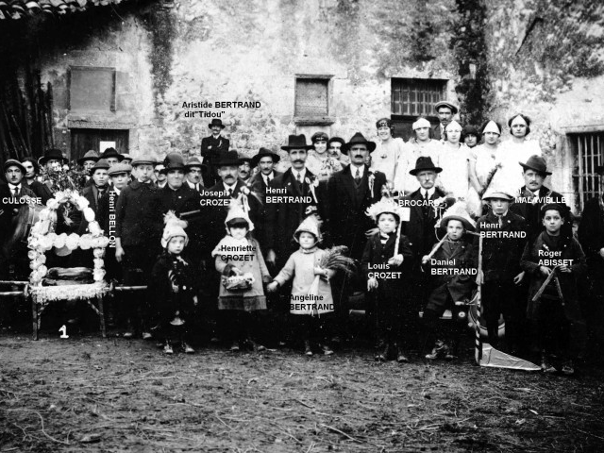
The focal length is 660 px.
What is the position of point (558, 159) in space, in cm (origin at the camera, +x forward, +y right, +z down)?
(1234, 472, -124)

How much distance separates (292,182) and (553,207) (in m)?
3.01

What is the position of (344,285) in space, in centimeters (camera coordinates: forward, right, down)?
(730, 47, 65)

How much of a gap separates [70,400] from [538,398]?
12.6 feet

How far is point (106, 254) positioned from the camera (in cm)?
825

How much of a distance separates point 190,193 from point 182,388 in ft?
9.51

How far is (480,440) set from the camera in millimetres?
4632

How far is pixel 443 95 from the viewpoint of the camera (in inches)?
553

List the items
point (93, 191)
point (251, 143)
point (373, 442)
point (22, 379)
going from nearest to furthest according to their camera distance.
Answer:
point (373, 442) → point (22, 379) → point (93, 191) → point (251, 143)

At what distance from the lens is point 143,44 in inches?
504

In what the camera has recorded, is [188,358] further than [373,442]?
Yes

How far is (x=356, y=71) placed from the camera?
44.5 feet

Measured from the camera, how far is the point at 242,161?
29.2ft

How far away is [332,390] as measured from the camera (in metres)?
5.74

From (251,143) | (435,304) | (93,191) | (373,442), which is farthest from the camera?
(251,143)

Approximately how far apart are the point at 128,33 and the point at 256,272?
7.53m

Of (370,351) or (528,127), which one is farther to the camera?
(528,127)

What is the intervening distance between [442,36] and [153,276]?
30.0ft

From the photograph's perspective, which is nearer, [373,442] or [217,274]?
[373,442]

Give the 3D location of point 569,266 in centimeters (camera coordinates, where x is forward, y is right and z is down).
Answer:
(665, 265, 40)

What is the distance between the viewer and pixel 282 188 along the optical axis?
8.11m

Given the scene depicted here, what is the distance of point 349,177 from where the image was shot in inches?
320

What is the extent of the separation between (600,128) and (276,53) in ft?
20.3
